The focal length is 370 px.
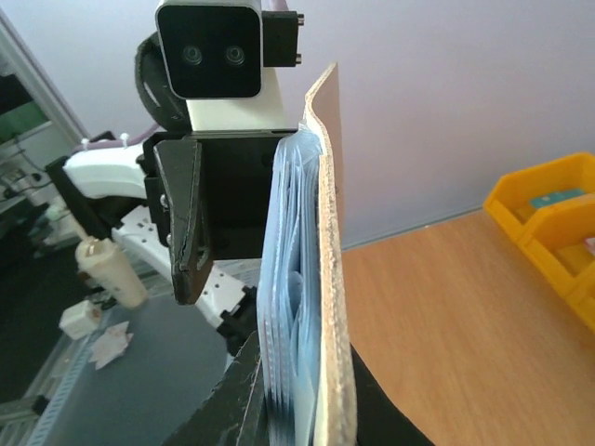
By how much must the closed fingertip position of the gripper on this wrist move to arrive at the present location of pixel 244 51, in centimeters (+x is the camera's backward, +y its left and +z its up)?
(-6.1, 2.3, 10.7)

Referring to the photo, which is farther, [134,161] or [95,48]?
[95,48]

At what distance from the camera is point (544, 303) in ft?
1.679

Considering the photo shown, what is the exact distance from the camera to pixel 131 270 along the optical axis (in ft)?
2.673

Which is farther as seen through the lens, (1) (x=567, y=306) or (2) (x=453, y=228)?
(2) (x=453, y=228)

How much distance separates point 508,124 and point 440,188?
0.564 ft

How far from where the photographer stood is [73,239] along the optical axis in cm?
122.8

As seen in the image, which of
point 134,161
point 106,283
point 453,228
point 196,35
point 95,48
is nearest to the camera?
point 196,35

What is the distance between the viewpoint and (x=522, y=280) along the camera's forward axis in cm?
55.4

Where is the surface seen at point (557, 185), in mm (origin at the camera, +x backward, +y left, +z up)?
(-641, -465, 62)

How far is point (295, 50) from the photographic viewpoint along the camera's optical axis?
0.538ft

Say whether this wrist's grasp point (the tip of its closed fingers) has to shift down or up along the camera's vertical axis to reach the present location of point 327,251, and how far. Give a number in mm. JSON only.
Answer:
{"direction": "up", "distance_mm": 28}

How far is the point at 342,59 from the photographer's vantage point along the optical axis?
61.9 centimetres

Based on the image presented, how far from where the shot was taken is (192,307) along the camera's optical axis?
2.534ft

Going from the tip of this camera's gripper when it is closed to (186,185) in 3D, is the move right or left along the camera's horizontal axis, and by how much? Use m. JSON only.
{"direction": "left", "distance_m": 0.044}

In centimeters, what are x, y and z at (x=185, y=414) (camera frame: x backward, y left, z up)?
(-56.8, 17.2, -30.5)

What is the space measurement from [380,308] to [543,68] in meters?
0.507

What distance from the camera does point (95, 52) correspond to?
0.608 meters

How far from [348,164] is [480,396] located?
45.2 cm

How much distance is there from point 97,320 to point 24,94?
0.496 meters

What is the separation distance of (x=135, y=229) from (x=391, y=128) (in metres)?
0.484

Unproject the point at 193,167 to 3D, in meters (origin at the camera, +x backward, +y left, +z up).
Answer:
(-0.155, 0.043, 0.022)

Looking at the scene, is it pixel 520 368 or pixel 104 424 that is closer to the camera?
pixel 520 368

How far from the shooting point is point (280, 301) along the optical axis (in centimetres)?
6.5

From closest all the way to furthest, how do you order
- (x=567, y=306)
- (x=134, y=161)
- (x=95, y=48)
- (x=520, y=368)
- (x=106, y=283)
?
1. (x=134, y=161)
2. (x=520, y=368)
3. (x=567, y=306)
4. (x=95, y=48)
5. (x=106, y=283)

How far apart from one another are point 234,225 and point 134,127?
0.586m

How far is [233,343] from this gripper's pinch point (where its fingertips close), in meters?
0.428
